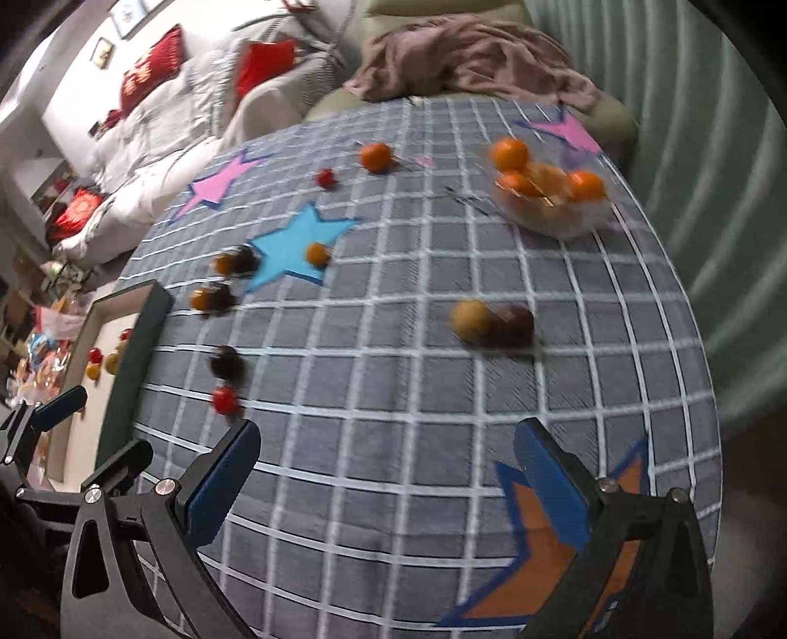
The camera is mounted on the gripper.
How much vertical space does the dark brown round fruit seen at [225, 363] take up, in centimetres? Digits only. 2.0
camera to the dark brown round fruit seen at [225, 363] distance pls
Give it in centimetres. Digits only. 20.3
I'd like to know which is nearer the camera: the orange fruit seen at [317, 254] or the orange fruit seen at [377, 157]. orange fruit seen at [317, 254]
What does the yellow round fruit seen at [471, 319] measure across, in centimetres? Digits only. 2.5
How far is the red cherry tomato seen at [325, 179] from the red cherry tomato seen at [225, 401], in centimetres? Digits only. 25.7
